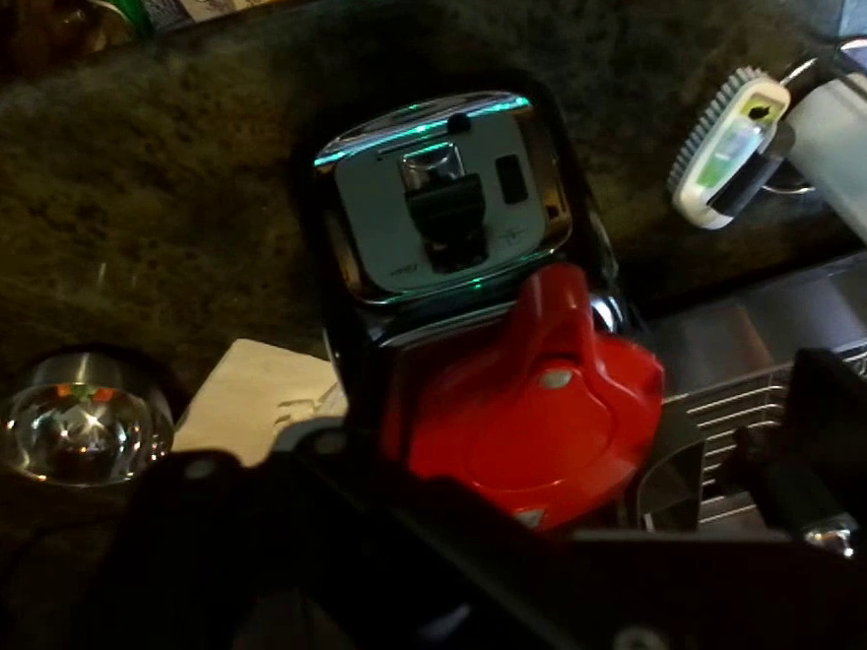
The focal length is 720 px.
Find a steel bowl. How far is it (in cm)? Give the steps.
Position in the image: (82, 370)
Opposite edges: (70, 352), (96, 485)
Span in pixels = √((96 − 70)² + (485 − 352)²) = 136 px
True span ≈ 10.5 cm
Distance from the camera = focal length × true span / span in pixels = 720 × 10.5 / 136 = 55.6 cm
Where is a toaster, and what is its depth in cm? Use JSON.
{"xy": [437, 206], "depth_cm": 33.6}
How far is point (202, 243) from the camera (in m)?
0.49
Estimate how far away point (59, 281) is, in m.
0.49
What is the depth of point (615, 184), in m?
0.53
